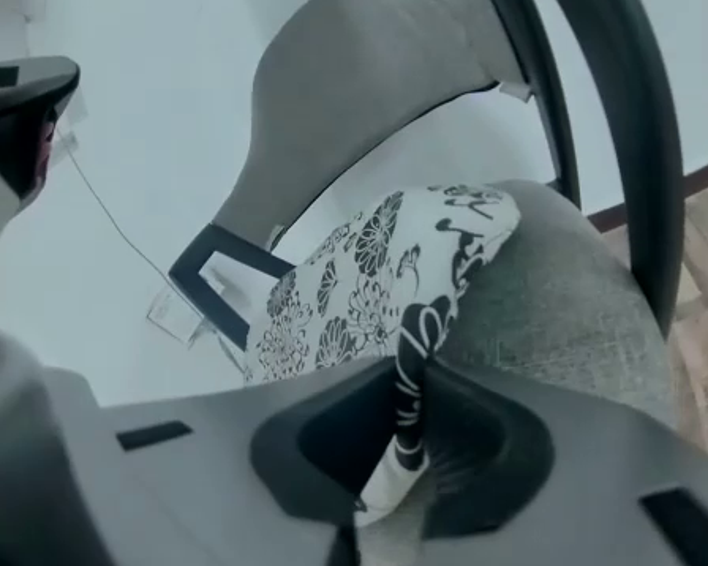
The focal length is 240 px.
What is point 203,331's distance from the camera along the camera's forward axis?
100.0 cm

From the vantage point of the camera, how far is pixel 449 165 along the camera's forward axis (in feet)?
1.57

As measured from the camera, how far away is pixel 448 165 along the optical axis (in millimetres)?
478

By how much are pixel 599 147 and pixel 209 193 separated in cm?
121.1

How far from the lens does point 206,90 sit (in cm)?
48.3

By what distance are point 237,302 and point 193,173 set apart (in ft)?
1.94

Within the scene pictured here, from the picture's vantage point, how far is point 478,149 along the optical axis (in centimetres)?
42.9

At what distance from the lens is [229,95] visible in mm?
479

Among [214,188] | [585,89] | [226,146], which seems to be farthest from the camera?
[214,188]

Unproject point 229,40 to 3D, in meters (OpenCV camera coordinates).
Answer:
(-0.320, -0.525, 0.362)

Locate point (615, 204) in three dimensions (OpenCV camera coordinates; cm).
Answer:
(72.0, -18.6, 39.9)

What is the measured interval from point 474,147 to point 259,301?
1091mm

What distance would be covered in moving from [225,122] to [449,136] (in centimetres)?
60.1

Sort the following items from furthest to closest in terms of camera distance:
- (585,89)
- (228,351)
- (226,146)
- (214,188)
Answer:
(228,351) → (214,188) → (226,146) → (585,89)

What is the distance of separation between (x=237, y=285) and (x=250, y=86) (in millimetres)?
863

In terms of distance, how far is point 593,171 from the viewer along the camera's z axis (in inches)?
14.15

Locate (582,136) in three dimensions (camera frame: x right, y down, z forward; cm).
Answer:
(50.3, -31.1, 31.6)

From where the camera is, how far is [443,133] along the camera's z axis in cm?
43.2

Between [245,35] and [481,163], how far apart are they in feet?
2.03

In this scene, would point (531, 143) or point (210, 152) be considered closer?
point (531, 143)

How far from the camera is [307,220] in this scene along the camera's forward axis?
0.74 metres

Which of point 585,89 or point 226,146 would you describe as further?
point 226,146
